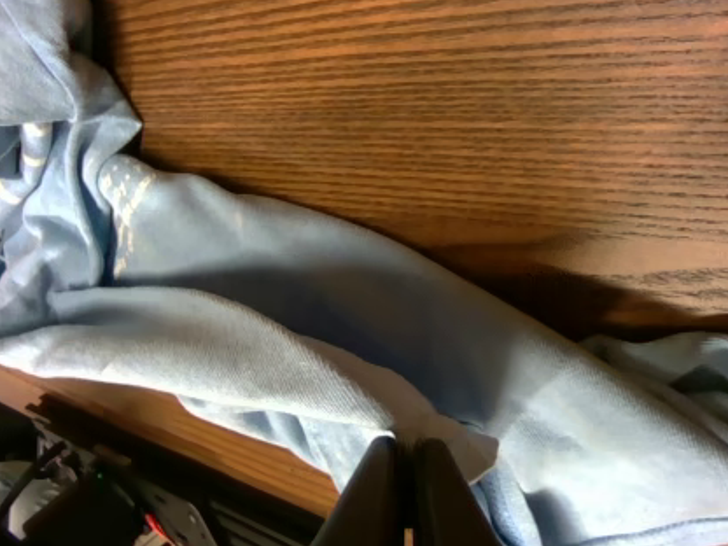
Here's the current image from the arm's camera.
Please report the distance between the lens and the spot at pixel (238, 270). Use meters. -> Approximately 0.225 m
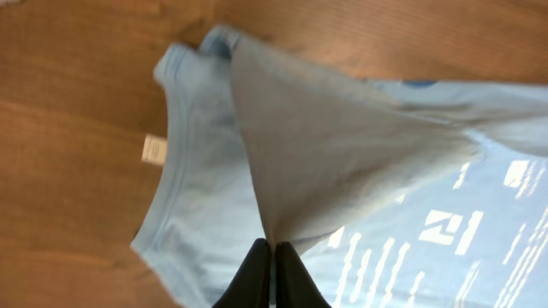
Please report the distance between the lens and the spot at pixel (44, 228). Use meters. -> Approximately 0.309 m
